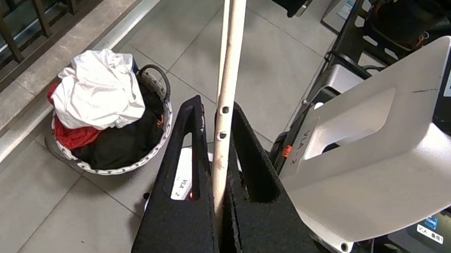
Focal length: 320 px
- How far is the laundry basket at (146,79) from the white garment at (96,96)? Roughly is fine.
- Approximately 22 cm.
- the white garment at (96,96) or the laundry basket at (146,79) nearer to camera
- The white garment.
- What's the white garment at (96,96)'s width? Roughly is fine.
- Approximately 25 cm.
